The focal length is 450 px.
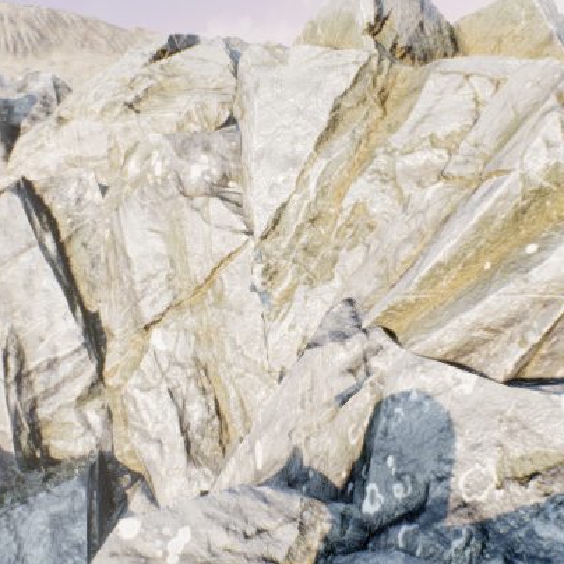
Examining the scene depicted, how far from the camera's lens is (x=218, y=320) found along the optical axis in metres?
15.3

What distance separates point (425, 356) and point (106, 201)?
1722 cm

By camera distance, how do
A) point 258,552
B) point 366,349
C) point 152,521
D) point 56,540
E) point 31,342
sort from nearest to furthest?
point 258,552
point 152,521
point 366,349
point 56,540
point 31,342

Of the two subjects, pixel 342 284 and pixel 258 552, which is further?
pixel 342 284

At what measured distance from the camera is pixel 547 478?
571 centimetres

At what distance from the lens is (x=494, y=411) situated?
6.65 metres

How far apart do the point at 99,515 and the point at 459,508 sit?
15458 millimetres

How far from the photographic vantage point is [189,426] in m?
15.3

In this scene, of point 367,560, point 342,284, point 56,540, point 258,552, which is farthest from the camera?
point 56,540

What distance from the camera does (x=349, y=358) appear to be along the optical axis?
9.57 meters

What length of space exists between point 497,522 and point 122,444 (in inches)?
631

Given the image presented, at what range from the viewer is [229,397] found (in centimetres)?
1478

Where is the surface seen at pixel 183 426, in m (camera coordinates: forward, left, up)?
(15.32, 3.39, -4.91)

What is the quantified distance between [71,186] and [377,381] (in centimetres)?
1873

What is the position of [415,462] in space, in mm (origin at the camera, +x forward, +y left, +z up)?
(6993, -2005, -2728)

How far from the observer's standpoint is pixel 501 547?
17.9ft

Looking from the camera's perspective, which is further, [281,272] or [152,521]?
[281,272]

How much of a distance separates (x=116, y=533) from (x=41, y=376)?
1442cm

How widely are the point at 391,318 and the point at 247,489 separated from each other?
4.46 meters

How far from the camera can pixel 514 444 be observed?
20.4 ft

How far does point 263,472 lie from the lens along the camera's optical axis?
409 inches

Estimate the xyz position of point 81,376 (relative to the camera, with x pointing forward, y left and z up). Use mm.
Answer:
(18999, 8647, -4021)

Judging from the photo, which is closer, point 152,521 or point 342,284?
point 152,521
